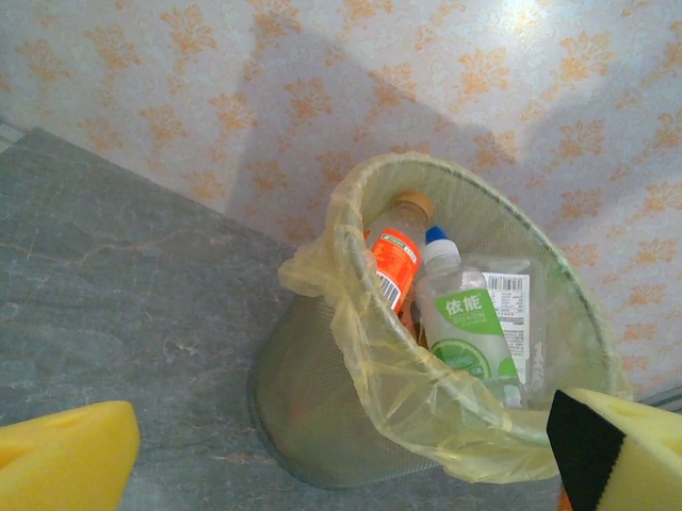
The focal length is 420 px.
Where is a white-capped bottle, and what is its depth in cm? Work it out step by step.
Pixel: (460, 319)
Opposite edges: (426, 335), (495, 311)
Size in pixels = √((495 − 426)² + (335 − 311)²) = 73 px
True size ≈ 5.5 cm
Distance from the camera = focal length × true size ÷ size in pixels = 420 × 5.5 ÷ 73 = 31.6 cm
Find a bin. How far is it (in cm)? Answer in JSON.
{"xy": [427, 410], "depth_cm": 24.2}
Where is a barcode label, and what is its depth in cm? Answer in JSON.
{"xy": [498, 282], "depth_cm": 39.5}
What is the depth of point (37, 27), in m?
0.45
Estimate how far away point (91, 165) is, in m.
0.55
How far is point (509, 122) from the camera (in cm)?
46.6
